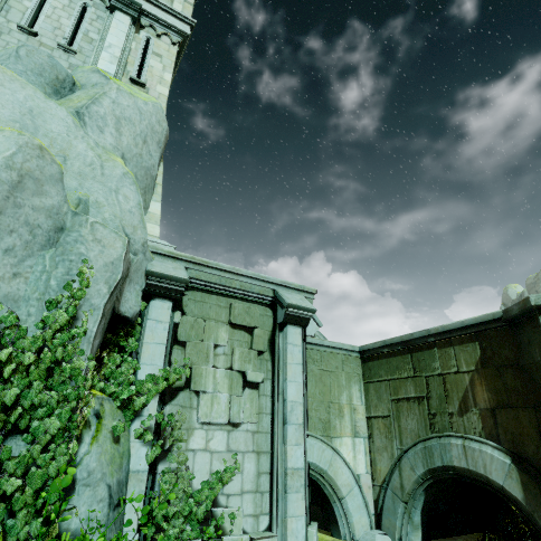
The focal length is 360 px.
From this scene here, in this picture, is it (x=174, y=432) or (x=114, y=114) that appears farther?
(x=114, y=114)

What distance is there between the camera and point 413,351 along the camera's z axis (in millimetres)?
9597

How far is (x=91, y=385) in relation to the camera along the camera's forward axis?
5.58 metres

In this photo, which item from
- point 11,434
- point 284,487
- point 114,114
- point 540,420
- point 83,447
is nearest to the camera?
point 11,434

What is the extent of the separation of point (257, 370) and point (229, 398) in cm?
104

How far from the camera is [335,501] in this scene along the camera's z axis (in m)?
8.96

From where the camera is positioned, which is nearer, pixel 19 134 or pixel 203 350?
pixel 19 134

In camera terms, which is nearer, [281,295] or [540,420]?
[540,420]

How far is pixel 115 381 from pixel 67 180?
3.84 m

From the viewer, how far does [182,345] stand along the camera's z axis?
316 inches

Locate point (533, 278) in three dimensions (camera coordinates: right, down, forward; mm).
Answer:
(30168, 966, 41820)

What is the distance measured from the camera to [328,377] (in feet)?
33.5

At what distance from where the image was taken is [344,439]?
32.0 ft

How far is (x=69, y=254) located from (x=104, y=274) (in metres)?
0.59

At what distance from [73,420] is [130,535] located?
2.88 m

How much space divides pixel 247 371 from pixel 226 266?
2.60 m

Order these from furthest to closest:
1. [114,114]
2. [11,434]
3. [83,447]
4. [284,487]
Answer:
[114,114] > [284,487] > [83,447] > [11,434]

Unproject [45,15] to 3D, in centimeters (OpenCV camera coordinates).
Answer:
(-631, -713, 980)

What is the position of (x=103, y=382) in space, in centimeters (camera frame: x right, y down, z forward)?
(-289, 194, 612)

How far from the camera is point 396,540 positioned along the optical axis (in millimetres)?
8588

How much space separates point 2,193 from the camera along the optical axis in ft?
15.6

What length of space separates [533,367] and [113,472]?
25.5 ft

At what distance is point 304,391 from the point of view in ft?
29.7
